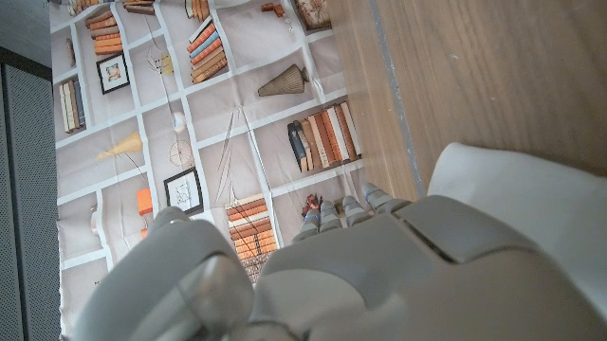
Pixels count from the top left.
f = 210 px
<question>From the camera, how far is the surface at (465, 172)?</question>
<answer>13.5 cm</answer>
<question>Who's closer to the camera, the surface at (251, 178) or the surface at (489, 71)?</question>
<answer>the surface at (489, 71)</answer>
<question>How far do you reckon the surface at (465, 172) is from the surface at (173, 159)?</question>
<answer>61.9 cm</answer>
